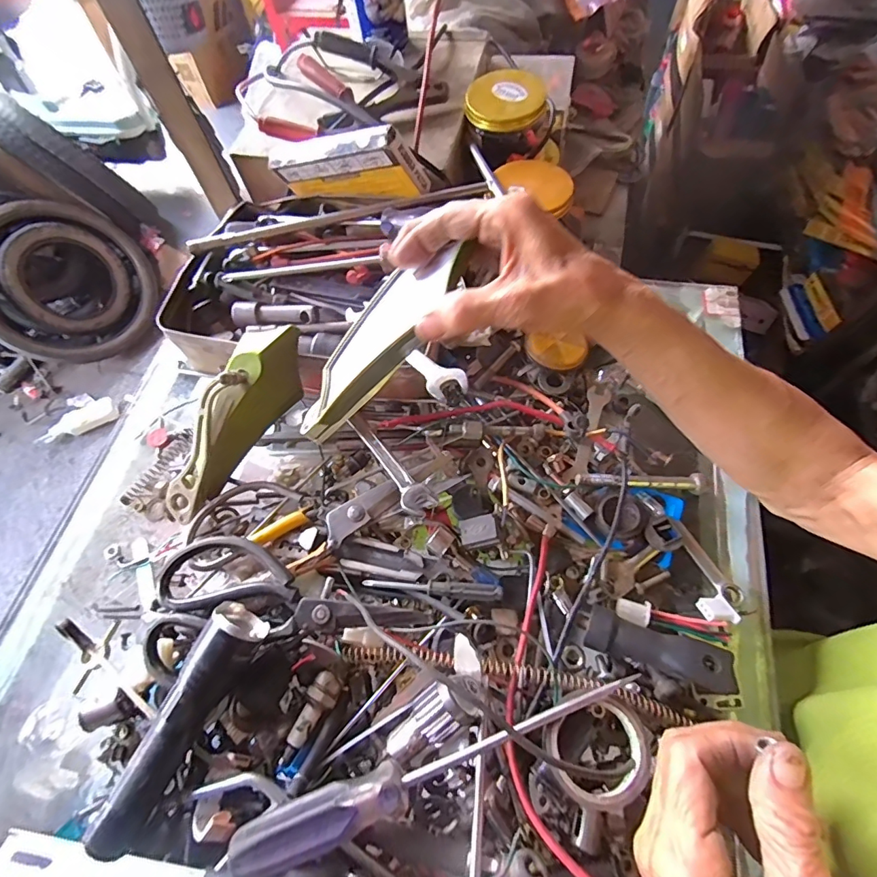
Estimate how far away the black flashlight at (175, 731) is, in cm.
27.2
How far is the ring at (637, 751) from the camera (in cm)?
25.5
